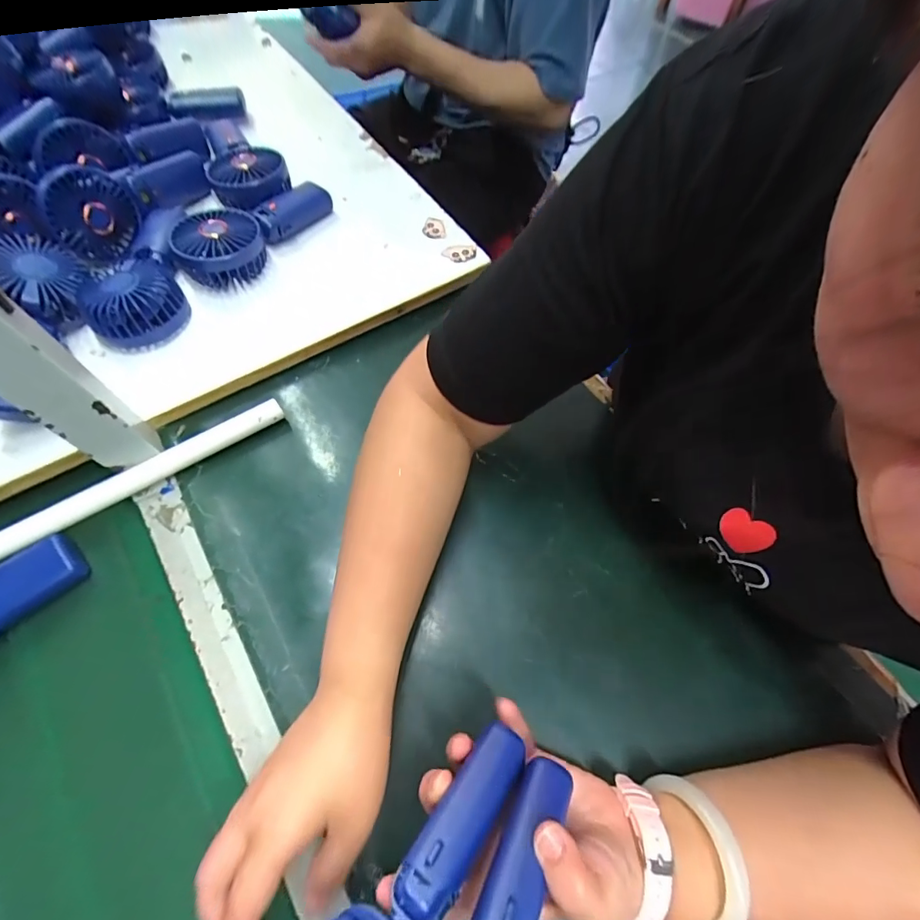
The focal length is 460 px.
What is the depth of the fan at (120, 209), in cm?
48.4
